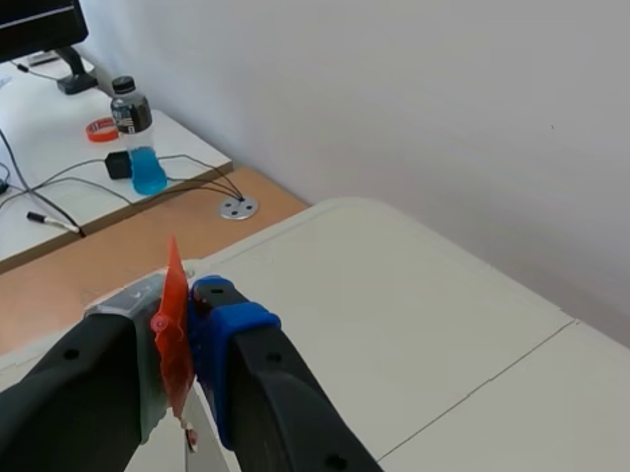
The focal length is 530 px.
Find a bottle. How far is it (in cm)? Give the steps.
Pixel: (131, 109)
Endpoints: (121, 76), (155, 192)
Size in the image = sqrt((155 - 121)^2 + (192 - 76)^2) = 121 px
True size: about 22.6 cm
Distance = focal length * true size / size in the image = 530 * 22.6 / 121 = 99.0 cm
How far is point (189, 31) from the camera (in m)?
1.069
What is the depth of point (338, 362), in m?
0.439
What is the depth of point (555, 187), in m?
0.552
